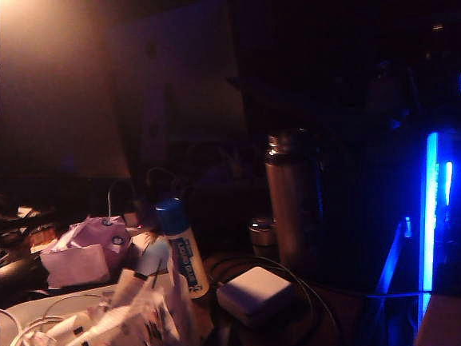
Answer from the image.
**Question:** How wide is the white adapter block where the fingers would close on it? Give it in inches. Reply in plain English.
**Answer:** About 3.7 in, judging by the image.

